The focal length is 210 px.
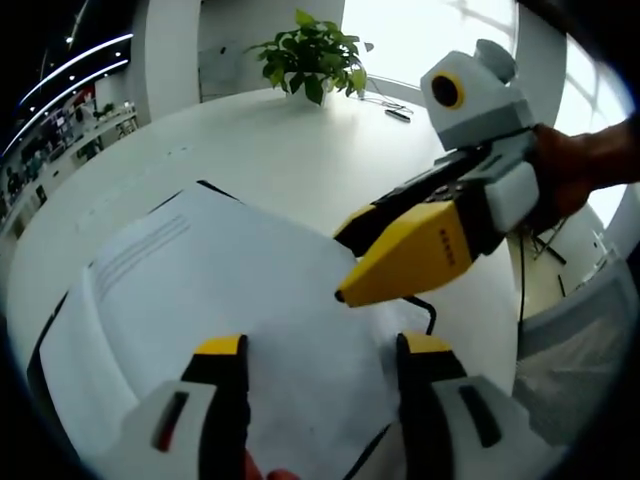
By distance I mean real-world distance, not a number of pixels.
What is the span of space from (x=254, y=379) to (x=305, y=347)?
3.9 centimetres

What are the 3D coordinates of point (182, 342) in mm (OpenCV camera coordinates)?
(-95, 69, 108)

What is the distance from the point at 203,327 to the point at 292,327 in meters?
0.063

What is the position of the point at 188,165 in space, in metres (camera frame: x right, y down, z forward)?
(-0.223, -0.125, 0.284)

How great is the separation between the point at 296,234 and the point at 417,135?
0.546m

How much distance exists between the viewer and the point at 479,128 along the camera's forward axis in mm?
90

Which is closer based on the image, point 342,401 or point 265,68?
point 342,401

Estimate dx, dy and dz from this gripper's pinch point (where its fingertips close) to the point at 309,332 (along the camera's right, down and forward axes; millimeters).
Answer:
(-12, 1, 11)

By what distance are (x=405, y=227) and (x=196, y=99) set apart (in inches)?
121.91

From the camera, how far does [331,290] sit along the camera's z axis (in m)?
0.149

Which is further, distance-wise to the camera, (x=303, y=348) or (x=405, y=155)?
(x=405, y=155)

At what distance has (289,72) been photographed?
0.488m

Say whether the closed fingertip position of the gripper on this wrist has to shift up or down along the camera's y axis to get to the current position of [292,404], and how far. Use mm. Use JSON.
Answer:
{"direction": "down", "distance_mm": 36}

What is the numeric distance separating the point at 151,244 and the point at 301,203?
0.170 m

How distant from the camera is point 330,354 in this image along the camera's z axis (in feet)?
0.383

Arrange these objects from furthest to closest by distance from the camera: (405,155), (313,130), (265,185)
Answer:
1. (313,130)
2. (405,155)
3. (265,185)

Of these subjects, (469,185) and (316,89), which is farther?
(316,89)

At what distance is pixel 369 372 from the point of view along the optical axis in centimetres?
10.8

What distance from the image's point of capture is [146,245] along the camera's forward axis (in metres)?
0.158

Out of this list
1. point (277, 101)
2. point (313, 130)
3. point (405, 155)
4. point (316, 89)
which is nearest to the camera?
point (405, 155)

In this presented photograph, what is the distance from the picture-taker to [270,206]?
22.3 centimetres

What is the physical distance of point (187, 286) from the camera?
13.8 cm

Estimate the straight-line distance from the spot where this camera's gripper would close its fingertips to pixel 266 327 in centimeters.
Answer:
4.2

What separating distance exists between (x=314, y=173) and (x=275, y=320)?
0.211 m

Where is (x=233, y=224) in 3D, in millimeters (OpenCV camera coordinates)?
(-86, -15, 191)

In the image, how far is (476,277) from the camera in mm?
181

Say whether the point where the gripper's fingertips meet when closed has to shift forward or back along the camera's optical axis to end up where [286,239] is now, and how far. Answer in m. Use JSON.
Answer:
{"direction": "forward", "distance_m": 0.068}
